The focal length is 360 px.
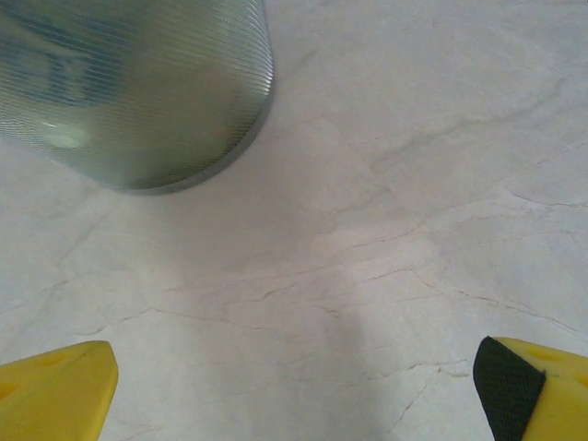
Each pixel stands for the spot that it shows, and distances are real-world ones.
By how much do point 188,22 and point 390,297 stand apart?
8.37 inches

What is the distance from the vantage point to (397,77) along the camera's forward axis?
0.315 meters

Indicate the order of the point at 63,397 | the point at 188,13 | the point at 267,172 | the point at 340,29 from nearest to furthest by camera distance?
the point at 63,397, the point at 188,13, the point at 267,172, the point at 340,29

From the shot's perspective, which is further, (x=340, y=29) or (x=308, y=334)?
(x=340, y=29)

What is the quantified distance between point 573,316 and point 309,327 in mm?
179

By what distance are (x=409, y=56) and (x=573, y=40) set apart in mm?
133

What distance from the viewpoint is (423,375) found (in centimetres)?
24.4

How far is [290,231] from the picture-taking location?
0.939ft

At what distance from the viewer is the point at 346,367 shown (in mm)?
252

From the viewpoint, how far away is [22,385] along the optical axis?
68 millimetres

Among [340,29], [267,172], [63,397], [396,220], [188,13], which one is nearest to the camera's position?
[63,397]

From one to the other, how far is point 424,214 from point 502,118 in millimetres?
105

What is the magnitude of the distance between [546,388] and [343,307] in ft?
0.651

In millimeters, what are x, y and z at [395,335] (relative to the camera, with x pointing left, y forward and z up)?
(-72, 254, -81)

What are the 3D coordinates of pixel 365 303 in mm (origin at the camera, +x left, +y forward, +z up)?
(-52, 263, -60)

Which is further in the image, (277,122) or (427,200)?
(277,122)

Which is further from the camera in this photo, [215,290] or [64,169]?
[64,169]

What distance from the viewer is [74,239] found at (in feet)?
1.014

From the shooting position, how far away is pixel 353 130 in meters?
0.305

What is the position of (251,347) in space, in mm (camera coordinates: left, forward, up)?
(31, 264, -93)

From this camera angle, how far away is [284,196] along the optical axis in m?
0.296

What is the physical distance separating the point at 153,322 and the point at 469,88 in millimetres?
320

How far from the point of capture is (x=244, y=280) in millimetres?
279
